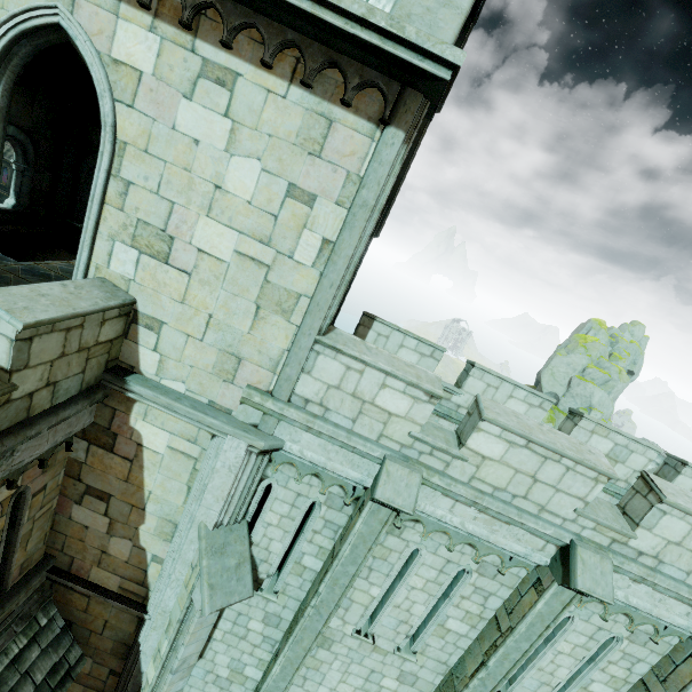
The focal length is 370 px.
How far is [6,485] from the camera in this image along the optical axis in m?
5.13

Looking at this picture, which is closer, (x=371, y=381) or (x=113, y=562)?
(x=371, y=381)

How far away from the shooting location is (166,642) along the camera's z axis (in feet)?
22.8

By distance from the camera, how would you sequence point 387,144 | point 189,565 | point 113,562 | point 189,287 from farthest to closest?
point 113,562 > point 189,565 > point 189,287 > point 387,144

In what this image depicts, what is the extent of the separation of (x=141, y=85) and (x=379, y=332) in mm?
6268

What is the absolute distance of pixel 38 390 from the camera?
4.58m

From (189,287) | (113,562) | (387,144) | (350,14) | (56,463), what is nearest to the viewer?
(350,14)

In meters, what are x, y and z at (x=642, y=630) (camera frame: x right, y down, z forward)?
(5.56, 5.36, 6.83)

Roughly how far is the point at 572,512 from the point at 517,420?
1.83 meters

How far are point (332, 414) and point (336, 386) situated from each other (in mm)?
513

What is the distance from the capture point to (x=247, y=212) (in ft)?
17.3

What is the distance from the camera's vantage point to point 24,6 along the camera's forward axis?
476 centimetres

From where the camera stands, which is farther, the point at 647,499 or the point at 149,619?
the point at 149,619

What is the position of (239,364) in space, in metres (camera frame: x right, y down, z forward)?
(-1.73, 0.30, 5.90)

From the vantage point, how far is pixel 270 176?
16.9ft

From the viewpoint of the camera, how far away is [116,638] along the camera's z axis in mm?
7772

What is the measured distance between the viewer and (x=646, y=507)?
6.05 metres

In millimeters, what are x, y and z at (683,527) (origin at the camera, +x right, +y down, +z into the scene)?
(5504, 2975, 5981)

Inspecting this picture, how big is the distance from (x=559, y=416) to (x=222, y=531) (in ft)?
144

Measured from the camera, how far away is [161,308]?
5.76 m

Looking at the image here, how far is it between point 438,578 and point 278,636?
3673 millimetres

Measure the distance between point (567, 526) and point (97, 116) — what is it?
14772 millimetres

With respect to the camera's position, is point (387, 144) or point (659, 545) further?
point (659, 545)
